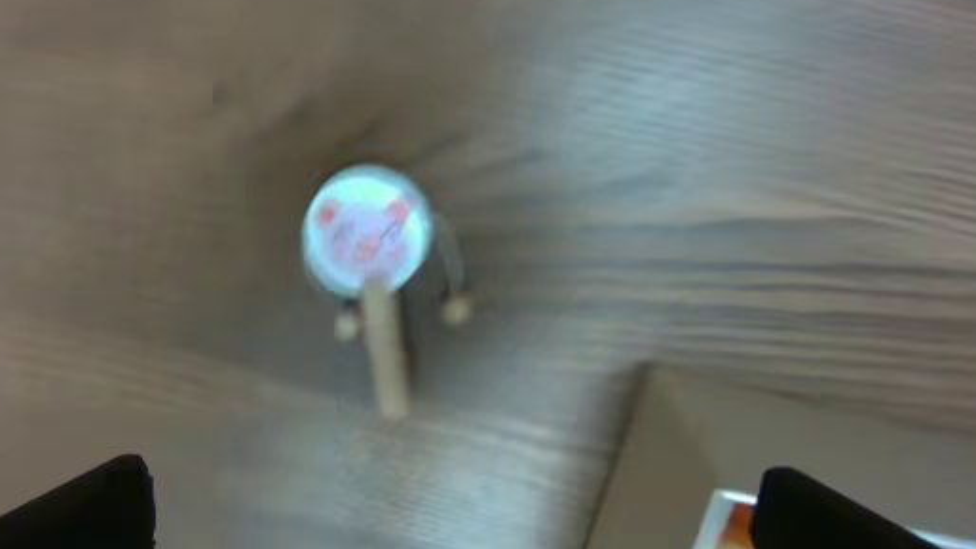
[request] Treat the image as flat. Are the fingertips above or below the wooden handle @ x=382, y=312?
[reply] In the image, the fingertips are below the wooden handle @ x=382, y=312.
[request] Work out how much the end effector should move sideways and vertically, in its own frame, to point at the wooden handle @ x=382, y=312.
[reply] The sideways and vertical offset from the gripper's axis to the wooden handle @ x=382, y=312 is 3.3 centimetres left and 5.9 centimetres down.
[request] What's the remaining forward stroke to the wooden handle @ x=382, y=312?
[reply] The forward distance from the fingertips along the gripper's axis to the wooden handle @ x=382, y=312 is 15.6 centimetres.
